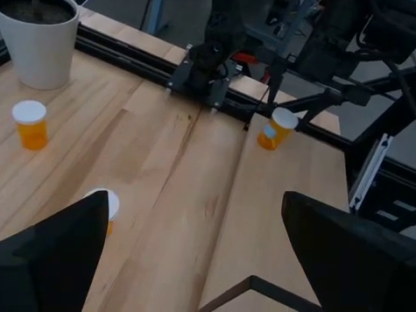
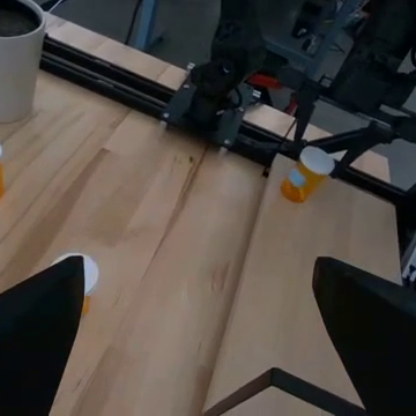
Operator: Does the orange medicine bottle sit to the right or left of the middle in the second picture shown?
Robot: right
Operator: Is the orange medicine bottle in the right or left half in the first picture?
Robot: right
